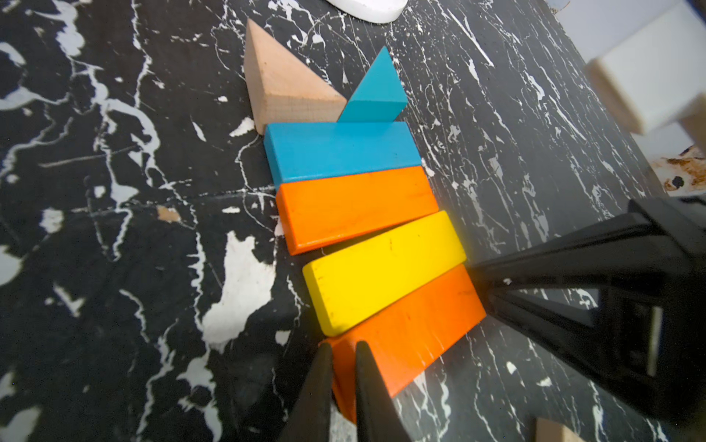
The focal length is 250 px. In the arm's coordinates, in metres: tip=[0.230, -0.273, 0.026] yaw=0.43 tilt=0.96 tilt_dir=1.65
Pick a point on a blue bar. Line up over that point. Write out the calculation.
Blue bar: pixel (343, 151)
Where the gripper would land: (345, 355)
Error right in the image: about -0.002 m
Error up in the image: about 0.088 m
Image right, in the arm's axes = (cos(yaw), sin(yaw)) = (cos(0.43), sin(0.43)) = (0.909, 0.417)
Image up, in the arm's axes = (-sin(yaw), cos(yaw)) = (-0.417, 0.909)
Move = error right * image right + error up * image up = -0.002 * (0.909, 0.417) + 0.088 * (-0.417, 0.909) = (-0.039, 0.079) m
New position = tip + move = (0.230, -0.273) + (-0.039, 0.079) = (0.191, -0.194) m
Length of the move = sqrt((-0.039)^2 + 0.079^2) = 0.088 m
Lined up before moving (within 0.02 m)? 0.088 >= 0.02, so no
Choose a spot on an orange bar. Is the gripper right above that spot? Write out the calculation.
Orange bar: pixel (355, 208)
Where the gripper would land: (345, 355)
Error right in the image: about 0.005 m
Error up in the image: about 0.059 m
Image right, in the arm's axes = (cos(yaw), sin(yaw)) = (cos(0.43), sin(0.43)) = (0.909, 0.417)
Image up, in the arm's axes = (-sin(yaw), cos(yaw)) = (-0.417, 0.909)
Move = error right * image right + error up * image up = 0.005 * (0.909, 0.417) + 0.059 * (-0.417, 0.909) = (-0.020, 0.056) m
New position = tip + move = (0.230, -0.273) + (-0.020, 0.056) = (0.210, -0.217) m
Length of the move = sqrt((-0.020)^2 + 0.056^2) = 0.059 m
Lined up (within 0.02 m)? 0.059 >= 0.02, so no
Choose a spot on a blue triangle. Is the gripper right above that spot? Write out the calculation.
Blue triangle: pixel (378, 91)
Where the gripper would land: (345, 355)
Error right in the image: about 0.011 m
Error up in the image: about 0.117 m
Image right, in the arm's axes = (cos(yaw), sin(yaw)) = (cos(0.43), sin(0.43)) = (0.909, 0.417)
Image up, in the arm's axes = (-sin(yaw), cos(yaw)) = (-0.417, 0.909)
Move = error right * image right + error up * image up = 0.011 * (0.909, 0.417) + 0.117 * (-0.417, 0.909) = (-0.039, 0.111) m
New position = tip + move = (0.230, -0.273) + (-0.039, 0.111) = (0.191, -0.162) m
Length of the move = sqrt((-0.039)^2 + 0.111^2) = 0.118 m
Lined up (within 0.02 m)? 0.118 >= 0.02, so no
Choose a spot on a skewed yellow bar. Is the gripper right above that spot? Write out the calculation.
Skewed yellow bar: pixel (385, 268)
Where the gripper would land: (345, 355)
Error right in the image: about 0.019 m
Error up in the image: about 0.032 m
Image right, in the arm's axes = (cos(yaw), sin(yaw)) = (cos(0.43), sin(0.43)) = (0.909, 0.417)
Image up, in the arm's axes = (-sin(yaw), cos(yaw)) = (-0.417, 0.909)
Move = error right * image right + error up * image up = 0.019 * (0.909, 0.417) + 0.032 * (-0.417, 0.909) = (0.004, 0.037) m
New position = tip + move = (0.230, -0.273) + (0.004, 0.037) = (0.234, -0.236) m
Length of the move = sqrt(0.004^2 + 0.037^2) = 0.037 m
Lined up (within 0.02 m)? 0.037 >= 0.02, so no
